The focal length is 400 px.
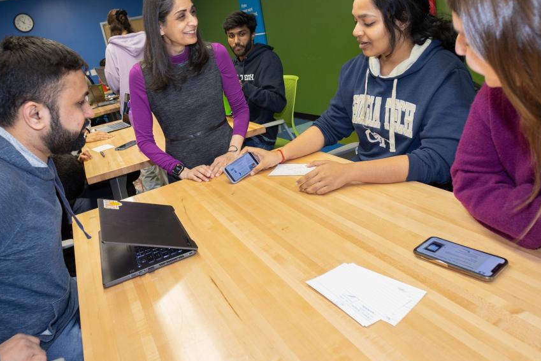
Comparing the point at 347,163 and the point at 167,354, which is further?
the point at 347,163

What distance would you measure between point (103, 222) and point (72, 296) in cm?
36

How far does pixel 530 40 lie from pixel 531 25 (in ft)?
0.08

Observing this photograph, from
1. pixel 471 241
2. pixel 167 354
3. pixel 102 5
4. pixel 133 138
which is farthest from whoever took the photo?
pixel 102 5

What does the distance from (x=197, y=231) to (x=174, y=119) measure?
887 mm

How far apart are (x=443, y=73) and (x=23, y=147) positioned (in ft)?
4.55

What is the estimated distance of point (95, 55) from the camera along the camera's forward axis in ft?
29.7

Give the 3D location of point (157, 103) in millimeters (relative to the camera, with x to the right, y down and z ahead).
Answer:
(-552, -375, 1880)

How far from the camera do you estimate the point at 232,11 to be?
724cm

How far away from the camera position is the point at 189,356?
2.47ft

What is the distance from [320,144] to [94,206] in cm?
160

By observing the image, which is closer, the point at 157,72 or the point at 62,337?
the point at 62,337

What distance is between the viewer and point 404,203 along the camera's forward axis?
119 cm

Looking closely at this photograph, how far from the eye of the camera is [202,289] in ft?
3.10

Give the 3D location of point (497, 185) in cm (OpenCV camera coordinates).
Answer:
(54, 1, 98)

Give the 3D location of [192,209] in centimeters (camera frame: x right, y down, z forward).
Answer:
(-28, 10, 138)

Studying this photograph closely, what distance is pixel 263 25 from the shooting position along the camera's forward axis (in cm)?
642

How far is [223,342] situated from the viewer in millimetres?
776

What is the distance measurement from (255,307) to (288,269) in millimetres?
142

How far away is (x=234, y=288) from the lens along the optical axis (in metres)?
0.93

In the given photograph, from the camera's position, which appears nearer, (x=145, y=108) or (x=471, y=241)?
(x=471, y=241)

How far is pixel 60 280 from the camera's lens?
1.08m

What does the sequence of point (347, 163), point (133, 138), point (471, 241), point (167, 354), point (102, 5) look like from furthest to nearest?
point (102, 5), point (133, 138), point (347, 163), point (471, 241), point (167, 354)
